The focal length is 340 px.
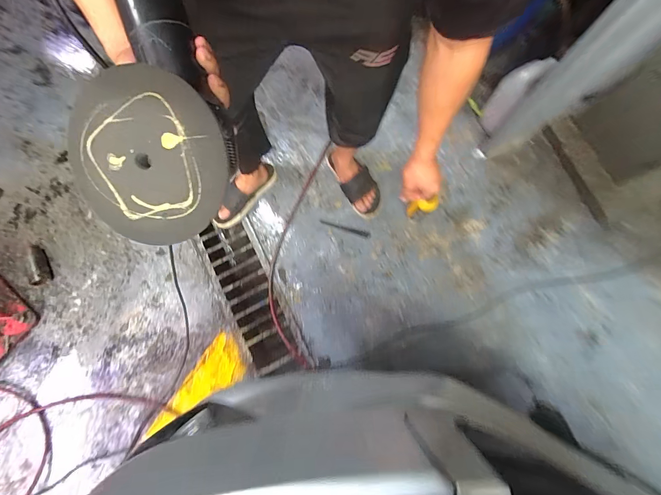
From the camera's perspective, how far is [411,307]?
111.3cm

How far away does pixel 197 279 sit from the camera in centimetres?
116.0

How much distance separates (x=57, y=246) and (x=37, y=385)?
1.506ft

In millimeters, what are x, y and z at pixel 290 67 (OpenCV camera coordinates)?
(-147, -665, 1248)

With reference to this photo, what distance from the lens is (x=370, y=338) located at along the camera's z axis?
1.096 metres

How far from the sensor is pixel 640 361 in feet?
3.479

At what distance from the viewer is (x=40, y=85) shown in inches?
50.92

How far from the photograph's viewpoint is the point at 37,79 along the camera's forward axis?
1.297m

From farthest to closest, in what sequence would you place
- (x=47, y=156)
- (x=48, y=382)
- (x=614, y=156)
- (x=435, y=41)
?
1. (x=47, y=156)
2. (x=48, y=382)
3. (x=614, y=156)
4. (x=435, y=41)

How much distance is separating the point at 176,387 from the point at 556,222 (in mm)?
1369

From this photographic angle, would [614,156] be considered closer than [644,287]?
Yes

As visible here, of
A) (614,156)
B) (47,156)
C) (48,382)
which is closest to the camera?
(614,156)

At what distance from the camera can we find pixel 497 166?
118.1cm

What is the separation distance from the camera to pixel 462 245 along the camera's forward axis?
1.136 meters

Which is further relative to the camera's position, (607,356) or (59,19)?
(59,19)

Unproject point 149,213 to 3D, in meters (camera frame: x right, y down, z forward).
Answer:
(-0.162, -0.030, 0.304)

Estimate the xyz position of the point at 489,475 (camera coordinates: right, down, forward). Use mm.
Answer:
(186, 266, 395)

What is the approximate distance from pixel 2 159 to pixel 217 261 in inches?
35.66

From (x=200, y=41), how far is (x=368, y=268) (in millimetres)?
870

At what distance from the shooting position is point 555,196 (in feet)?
3.768

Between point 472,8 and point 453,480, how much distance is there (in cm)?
52.2

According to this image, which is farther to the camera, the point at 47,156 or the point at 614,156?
the point at 47,156

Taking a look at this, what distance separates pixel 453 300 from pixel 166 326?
950 millimetres
